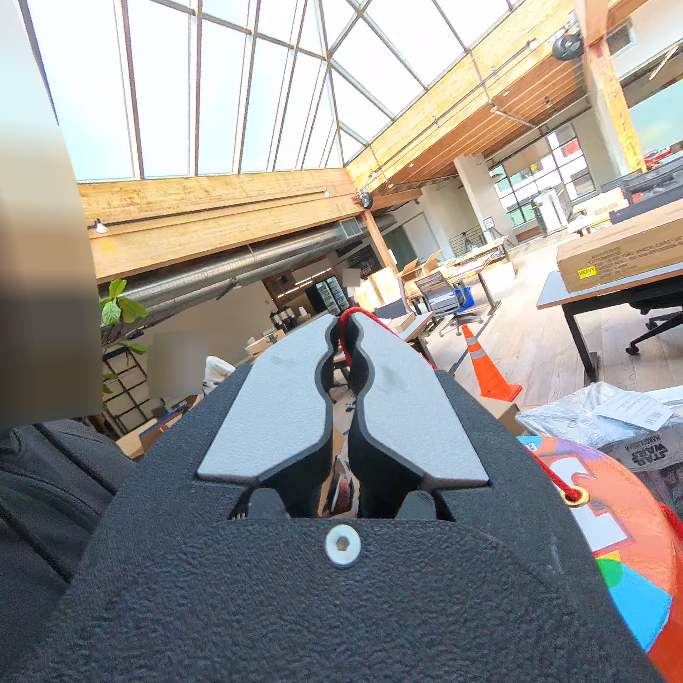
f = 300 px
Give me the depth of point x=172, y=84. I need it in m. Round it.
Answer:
3.9 metres.
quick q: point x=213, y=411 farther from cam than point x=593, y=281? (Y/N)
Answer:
N.
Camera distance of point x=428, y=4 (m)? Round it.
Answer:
4.7 metres.
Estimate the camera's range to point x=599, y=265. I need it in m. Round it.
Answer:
1.7 metres.
